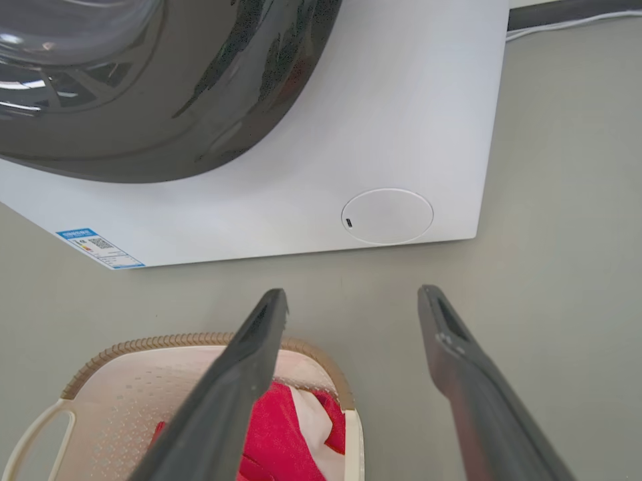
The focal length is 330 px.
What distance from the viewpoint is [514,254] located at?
0.378m

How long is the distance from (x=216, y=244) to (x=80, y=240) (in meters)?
0.186

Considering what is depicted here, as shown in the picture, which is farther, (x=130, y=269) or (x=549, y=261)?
(x=130, y=269)

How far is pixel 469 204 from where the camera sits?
31.6cm

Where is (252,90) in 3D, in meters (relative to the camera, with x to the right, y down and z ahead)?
(-0.038, -0.085, 0.186)

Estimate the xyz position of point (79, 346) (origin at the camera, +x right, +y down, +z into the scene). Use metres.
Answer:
(-0.359, 0.158, 0.499)

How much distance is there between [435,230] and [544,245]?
14.4 centimetres

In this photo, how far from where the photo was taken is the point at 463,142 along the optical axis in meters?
0.254

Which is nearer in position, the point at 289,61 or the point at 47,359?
the point at 289,61

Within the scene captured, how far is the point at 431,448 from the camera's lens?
0.993 ft

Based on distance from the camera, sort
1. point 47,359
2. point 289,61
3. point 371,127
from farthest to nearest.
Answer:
point 47,359
point 371,127
point 289,61

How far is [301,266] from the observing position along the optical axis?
45.5 centimetres

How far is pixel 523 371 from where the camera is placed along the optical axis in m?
0.314

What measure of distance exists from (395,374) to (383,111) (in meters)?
0.271

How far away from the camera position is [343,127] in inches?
9.99

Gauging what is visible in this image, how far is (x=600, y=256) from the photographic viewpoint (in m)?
0.347

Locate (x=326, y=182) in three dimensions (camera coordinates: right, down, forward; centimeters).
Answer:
(0.6, -5.5, 31.1)

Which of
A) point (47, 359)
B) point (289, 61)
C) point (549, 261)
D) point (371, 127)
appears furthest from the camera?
point (47, 359)

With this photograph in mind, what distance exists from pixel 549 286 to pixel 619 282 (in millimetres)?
74

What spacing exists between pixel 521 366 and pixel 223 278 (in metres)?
0.396

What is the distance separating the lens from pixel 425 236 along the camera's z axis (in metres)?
0.371

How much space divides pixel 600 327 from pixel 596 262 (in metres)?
0.078

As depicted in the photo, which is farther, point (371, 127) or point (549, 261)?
point (549, 261)
